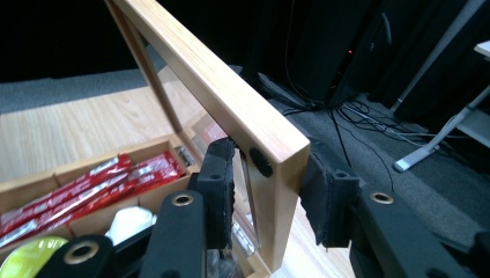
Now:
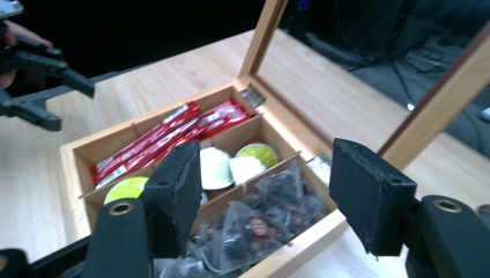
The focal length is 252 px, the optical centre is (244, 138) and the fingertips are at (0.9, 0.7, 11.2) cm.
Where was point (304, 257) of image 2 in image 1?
out of view
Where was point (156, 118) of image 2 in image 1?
[82, 169]
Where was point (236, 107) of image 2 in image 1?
[169, 161]
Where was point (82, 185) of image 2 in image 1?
out of view
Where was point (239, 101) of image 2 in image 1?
[174, 156]
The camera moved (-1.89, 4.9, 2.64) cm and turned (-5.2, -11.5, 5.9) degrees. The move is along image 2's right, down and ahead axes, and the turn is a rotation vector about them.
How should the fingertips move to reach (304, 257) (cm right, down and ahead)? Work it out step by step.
Same point in image 1: out of view, so can't triangulate
Depth by eye ≈ 23.4 cm
Right of the camera = (x − centre x) × depth / focal length = (304 − 244) × 23.4 / 252 = 5.6 cm
Down from the camera = (y − centre y) × depth / focal length = (257 − 138) × 23.4 / 252 = 11.0 cm
Offset = (right, down, depth) − fingertips = (5.6, 11.0, 23.4) − (0.9, 0.7, 11.2) = (4.7, 10.3, 12.2) cm
Would the fingertips close on that exact spot? no
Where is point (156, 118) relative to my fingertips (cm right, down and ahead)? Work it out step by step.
Same point in image 1: (82, 169)
Lens distortion: small
With the camera's turn undone = (82, 169) rotated by (5.2, 11.5, -5.9) degrees = (149, 156)
Parallax in y = 156 − 118 = 38 px
Pixels from centre = 156 − 138 = 18 px
Depth = (focal length × move down − pixels from centre × move ahead) / parallax = (252 × 4.9 − 18 × 2.64) / 38 = (1234.8 − 47.52) / 38 = 1187.28 / 38 = 31.2 cm
Right of the camera = (x − centre x) × depth / focal length = (156 − 244) × 31.2 / 252 = -10.9 cm
Down from the camera = (y − centre y) × depth / focal length = (118 − 138) × 31.2 / 252 = -2.5 cm
Offset = (right, down, depth) − fingertips = (-10.9, -2.5, 31.2) − (0.9, 0.7, 11.2) = (-11.8, -3.2, 20.0) cm
Would the fingertips close on that exact spot? no
